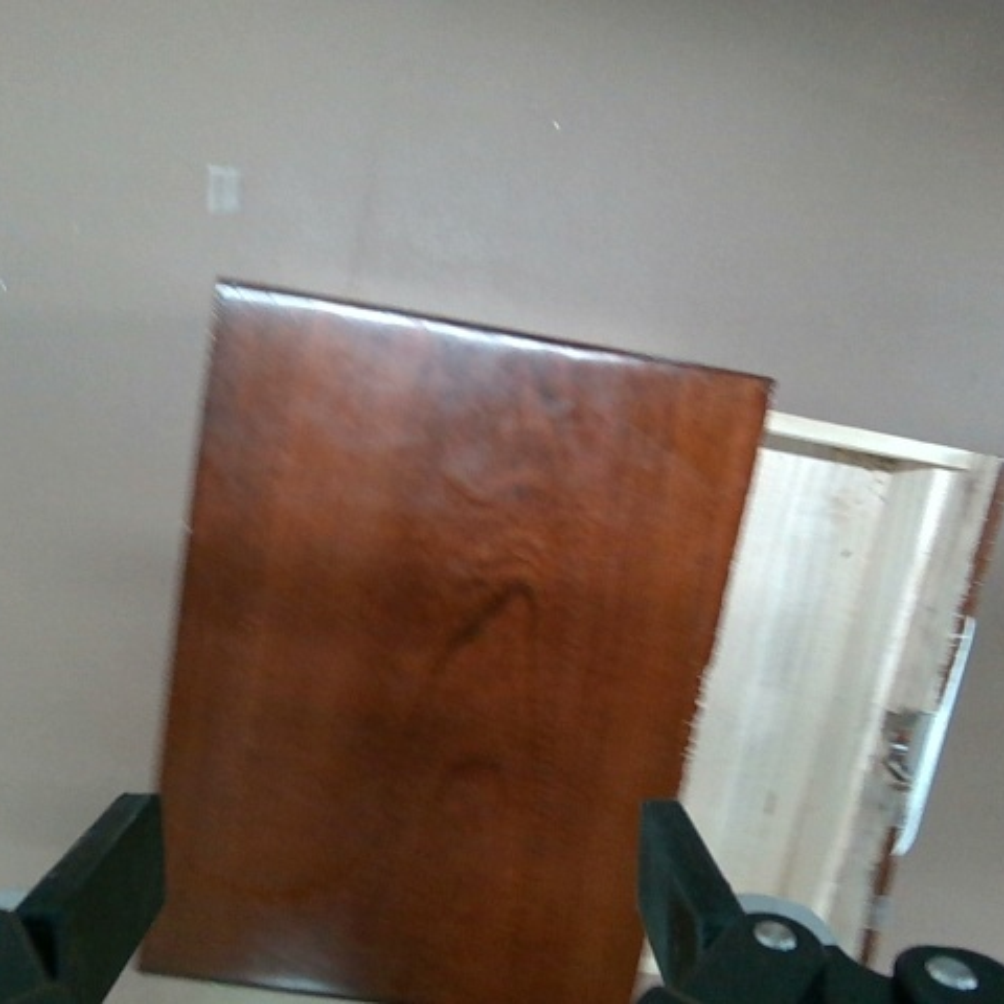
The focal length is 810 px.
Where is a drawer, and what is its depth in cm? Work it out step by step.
Location: (825, 647)
Edge pixels: (780, 899), (893, 437)
Apparent size = √((893 − 780)² + (899 − 437)²) = 476 px
Real size ≈ 29.4 cm
Distance from the camera = focal length × real size ÷ apparent size = 810 × 29.4 ÷ 476 = 50.0 cm
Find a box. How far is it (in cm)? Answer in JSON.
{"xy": [446, 647], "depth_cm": 38.5}
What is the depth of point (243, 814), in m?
0.394
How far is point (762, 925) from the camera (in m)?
0.106
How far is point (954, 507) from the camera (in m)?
0.432
